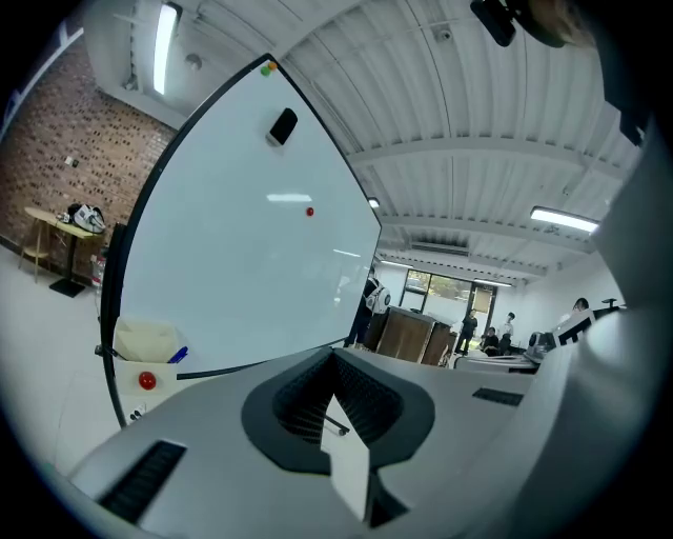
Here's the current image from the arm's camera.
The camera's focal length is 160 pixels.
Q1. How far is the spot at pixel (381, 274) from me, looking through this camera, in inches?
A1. 176.2 inches

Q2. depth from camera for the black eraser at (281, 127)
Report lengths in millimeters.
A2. 333 millimeters

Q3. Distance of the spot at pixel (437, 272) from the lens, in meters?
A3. 4.138 meters

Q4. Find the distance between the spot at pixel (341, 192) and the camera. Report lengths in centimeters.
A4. 67.4 centimeters

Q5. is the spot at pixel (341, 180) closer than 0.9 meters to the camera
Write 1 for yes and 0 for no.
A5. 1

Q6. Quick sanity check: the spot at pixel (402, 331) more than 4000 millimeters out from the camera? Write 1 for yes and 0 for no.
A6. 0

